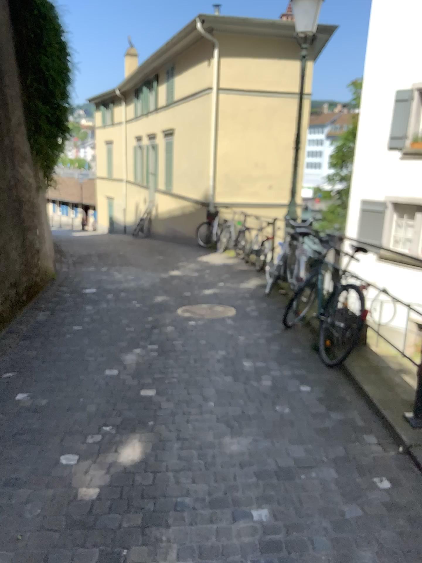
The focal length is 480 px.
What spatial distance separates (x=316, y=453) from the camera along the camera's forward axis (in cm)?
256

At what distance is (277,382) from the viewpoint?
3.54m

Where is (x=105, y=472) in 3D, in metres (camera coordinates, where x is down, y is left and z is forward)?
(0.97, 0.54, 2.39)

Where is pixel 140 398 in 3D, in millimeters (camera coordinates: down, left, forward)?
(814, 490, 3273)

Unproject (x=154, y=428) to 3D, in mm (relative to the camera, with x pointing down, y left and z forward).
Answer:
(891, 347, 2842)

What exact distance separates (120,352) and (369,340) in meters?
2.22

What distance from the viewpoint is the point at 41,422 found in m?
2.93

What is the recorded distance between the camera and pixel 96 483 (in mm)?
2303

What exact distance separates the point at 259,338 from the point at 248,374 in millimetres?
951

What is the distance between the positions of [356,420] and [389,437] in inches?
9.7

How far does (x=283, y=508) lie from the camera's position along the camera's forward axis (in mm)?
2121

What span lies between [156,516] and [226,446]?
0.66 meters

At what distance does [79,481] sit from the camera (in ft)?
7.62

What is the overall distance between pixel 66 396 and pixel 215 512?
160cm

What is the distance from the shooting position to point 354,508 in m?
2.12

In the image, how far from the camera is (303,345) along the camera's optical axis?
4.44 metres

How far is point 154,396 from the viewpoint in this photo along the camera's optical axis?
3.31 meters
